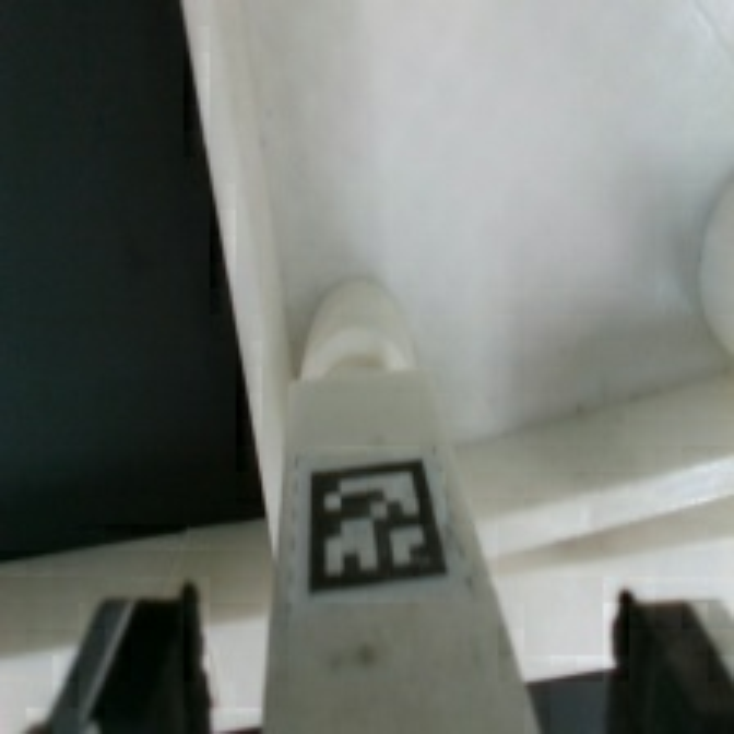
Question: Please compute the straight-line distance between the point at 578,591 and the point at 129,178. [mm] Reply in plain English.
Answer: Roughly 137 millimeters.

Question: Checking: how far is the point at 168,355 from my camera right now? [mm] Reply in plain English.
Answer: Looks like 153 millimeters.

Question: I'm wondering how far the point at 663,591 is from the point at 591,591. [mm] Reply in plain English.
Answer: Somewhere around 19 millimeters.

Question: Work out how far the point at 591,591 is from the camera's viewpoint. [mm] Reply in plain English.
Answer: About 139 millimeters from the camera.

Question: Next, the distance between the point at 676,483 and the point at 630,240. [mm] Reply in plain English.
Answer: 39 millimeters or so.

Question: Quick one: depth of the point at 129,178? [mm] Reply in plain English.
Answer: The camera is 143 millimeters from the point at 129,178.

